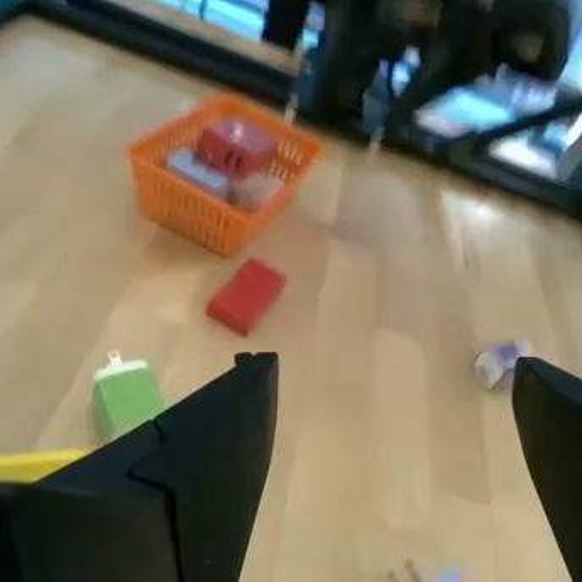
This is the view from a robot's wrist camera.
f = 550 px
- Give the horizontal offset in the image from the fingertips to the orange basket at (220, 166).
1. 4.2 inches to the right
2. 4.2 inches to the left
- 2
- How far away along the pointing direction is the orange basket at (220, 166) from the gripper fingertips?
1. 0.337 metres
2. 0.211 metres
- 1
